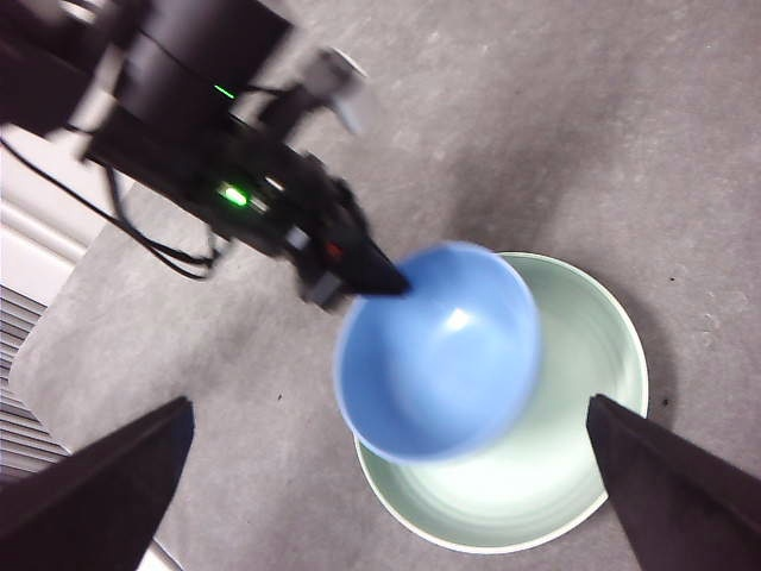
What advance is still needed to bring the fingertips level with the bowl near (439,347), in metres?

approx. 0.226 metres

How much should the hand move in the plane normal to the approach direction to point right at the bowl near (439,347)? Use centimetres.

right 3.4 centimetres, down 10.4 centimetres

